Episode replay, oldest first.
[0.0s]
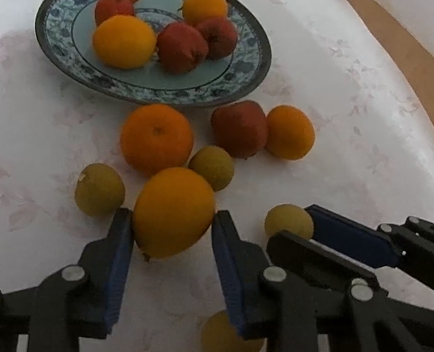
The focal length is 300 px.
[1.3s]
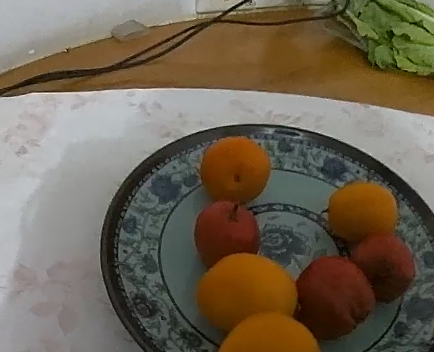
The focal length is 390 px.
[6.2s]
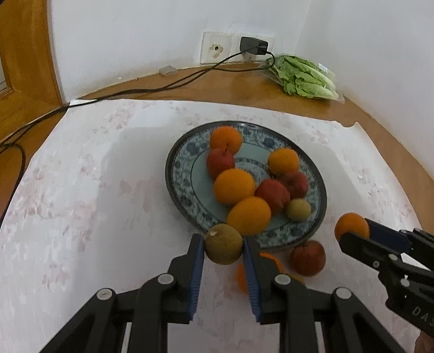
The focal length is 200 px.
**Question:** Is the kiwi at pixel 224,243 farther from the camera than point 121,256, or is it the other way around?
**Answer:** point 121,256

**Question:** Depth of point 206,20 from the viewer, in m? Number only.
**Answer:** 0.37

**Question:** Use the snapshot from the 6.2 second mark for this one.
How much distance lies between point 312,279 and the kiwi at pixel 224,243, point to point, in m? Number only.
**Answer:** 0.11

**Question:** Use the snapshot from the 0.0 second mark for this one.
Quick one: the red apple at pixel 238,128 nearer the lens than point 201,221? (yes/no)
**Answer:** No

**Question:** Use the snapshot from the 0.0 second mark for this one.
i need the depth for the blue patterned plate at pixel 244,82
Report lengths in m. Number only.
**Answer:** 0.19

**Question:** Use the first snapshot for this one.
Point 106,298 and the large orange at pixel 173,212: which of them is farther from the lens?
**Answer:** large orange at pixel 173,212

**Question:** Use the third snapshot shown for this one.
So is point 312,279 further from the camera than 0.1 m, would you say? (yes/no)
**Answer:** Yes

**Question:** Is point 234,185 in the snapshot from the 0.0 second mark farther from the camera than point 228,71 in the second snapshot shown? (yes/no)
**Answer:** No

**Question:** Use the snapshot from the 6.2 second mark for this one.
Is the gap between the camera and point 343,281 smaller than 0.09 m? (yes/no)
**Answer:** No

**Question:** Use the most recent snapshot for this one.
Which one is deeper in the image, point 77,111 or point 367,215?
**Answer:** point 77,111

